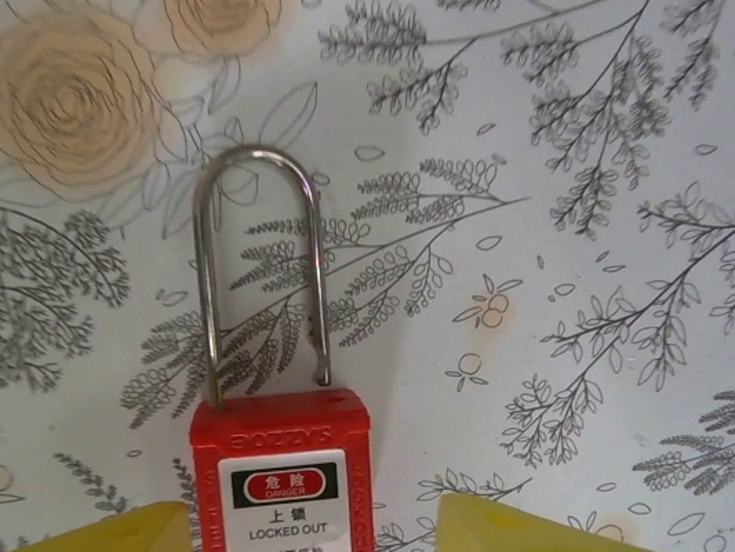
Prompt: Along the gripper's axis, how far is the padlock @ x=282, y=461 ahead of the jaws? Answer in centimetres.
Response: 2.1

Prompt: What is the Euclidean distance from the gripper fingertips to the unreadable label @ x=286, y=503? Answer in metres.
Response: 0.024

